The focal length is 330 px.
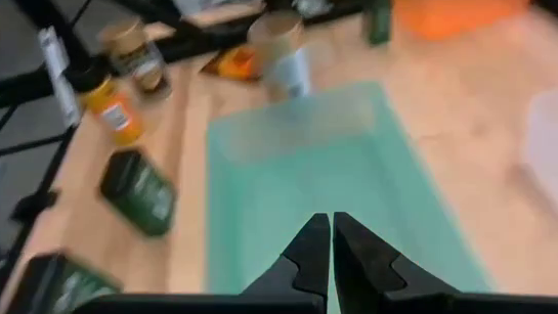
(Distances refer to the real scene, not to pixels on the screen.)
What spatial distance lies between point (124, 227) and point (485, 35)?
536mm

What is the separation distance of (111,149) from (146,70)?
0.412 ft

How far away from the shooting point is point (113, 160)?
0.33 m

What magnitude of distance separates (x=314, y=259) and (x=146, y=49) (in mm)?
489

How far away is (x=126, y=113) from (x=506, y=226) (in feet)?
1.50

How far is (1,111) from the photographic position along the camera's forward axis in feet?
2.07

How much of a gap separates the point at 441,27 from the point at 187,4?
175.8 cm

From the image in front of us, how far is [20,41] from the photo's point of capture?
322.4cm

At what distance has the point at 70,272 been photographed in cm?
27.1

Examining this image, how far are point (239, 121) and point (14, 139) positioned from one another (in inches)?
17.56

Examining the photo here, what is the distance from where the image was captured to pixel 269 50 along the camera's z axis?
0.38m

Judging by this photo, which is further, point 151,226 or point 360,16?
point 360,16

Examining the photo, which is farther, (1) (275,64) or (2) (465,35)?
(2) (465,35)

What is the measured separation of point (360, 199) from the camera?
1.074ft

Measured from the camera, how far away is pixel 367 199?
32.6 centimetres

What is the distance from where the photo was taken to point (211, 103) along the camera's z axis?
498mm

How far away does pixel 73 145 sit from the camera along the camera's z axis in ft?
1.67

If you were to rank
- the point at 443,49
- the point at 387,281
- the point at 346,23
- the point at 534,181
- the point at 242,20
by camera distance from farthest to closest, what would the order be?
the point at 242,20 > the point at 346,23 > the point at 443,49 > the point at 534,181 > the point at 387,281

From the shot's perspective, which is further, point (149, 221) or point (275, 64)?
point (275, 64)

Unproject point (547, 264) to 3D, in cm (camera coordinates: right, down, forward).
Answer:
(21.4, 8.6, 24.6)

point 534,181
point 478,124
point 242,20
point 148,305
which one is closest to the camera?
point 148,305

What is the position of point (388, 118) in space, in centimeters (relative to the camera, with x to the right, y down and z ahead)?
(10.9, -3.8, 32.4)

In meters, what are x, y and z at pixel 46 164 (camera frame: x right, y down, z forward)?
(-0.332, 0.011, 0.489)
